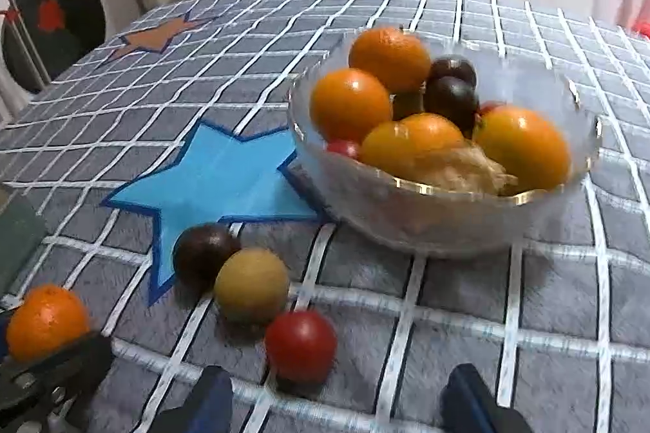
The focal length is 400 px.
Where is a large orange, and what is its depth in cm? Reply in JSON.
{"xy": [392, 55], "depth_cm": 15.2}
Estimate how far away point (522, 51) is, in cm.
26.5
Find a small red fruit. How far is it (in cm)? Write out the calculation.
Pixel: (299, 339)
Edge pixels: (300, 310), (300, 381)
Apparent span = 381 - 310 = 71 px
True span ≈ 2.3 cm
Depth = focal length × true span / apparent span = 400 × 2.3 / 71 = 13.0 cm
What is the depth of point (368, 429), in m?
0.117
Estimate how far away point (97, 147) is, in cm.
23.5
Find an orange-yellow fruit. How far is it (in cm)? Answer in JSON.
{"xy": [349, 101], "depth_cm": 14.3}
